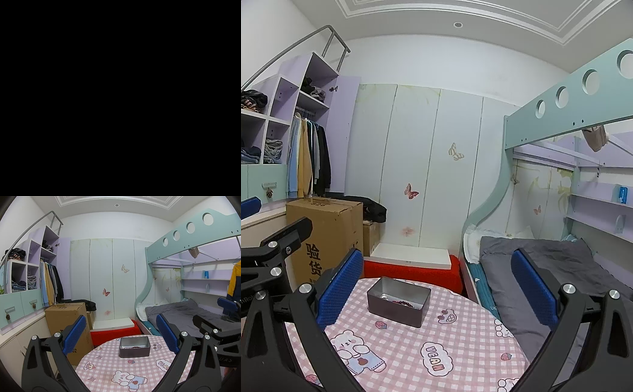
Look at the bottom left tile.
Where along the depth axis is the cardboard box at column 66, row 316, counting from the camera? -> Around 77.3 cm
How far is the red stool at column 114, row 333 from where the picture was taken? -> Around 123.7 cm
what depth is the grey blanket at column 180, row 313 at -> Around 116.8 cm
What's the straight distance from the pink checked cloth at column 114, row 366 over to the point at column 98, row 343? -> Around 107.3 cm
